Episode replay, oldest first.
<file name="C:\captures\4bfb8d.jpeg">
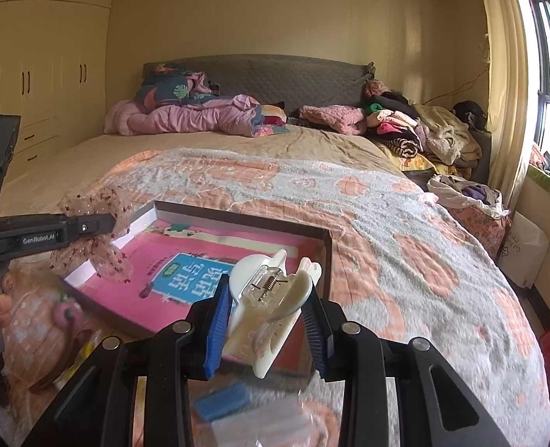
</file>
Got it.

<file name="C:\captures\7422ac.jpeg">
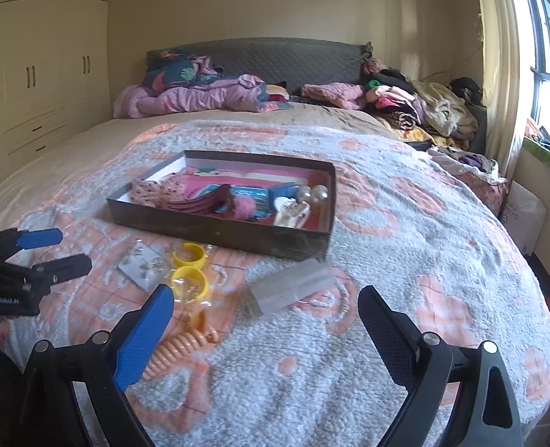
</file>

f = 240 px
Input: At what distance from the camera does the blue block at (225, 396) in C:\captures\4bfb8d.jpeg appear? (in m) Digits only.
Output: 0.143
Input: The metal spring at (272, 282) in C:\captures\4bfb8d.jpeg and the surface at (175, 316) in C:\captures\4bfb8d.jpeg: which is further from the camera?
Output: surface at (175, 316) in C:\captures\4bfb8d.jpeg
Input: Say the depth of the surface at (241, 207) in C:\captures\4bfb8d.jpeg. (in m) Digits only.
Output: 0.457
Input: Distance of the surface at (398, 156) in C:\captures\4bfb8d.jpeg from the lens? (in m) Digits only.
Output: 1.348
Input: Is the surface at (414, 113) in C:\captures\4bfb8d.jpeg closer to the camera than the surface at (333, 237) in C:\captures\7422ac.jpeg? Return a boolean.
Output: False
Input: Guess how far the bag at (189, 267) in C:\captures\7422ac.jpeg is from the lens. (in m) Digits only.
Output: 0.220
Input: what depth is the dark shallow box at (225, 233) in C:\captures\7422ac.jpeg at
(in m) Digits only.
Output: 0.256
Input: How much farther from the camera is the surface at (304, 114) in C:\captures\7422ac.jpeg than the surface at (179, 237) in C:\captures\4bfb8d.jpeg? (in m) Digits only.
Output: 0.794
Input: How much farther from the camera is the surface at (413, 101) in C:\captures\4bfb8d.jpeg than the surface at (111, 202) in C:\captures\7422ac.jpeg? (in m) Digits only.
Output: 1.570
